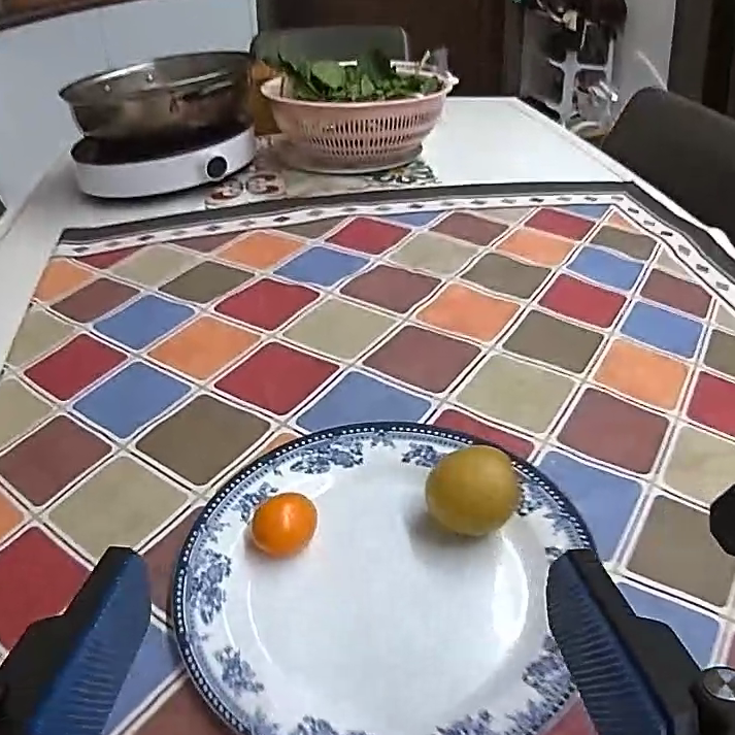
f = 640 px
In this frame rotated by 180 degrees, is the tangerine at pixel (285, 522) to the right or left of the yellow-green fruit at pixel (468, 490)?
A. left
B. right

B

Reading the picture like a line of English text, which of the tangerine at pixel (285, 522) or the yellow-green fruit at pixel (468, 490) would you reach last?
A. the tangerine
B. the yellow-green fruit

B

